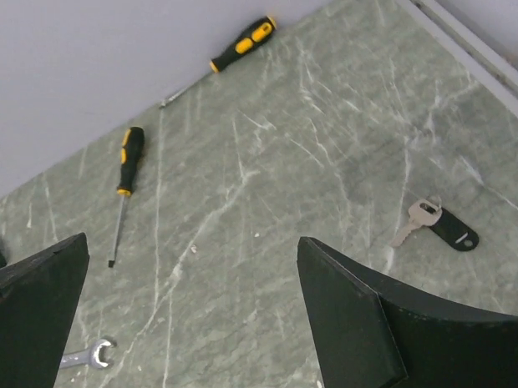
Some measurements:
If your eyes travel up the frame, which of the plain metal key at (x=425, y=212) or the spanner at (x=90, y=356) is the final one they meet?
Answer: The plain metal key
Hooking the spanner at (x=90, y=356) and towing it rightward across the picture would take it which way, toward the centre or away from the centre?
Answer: Toward the centre
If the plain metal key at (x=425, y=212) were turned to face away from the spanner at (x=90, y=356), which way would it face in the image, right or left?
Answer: Right
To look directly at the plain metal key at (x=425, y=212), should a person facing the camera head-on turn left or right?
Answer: Left
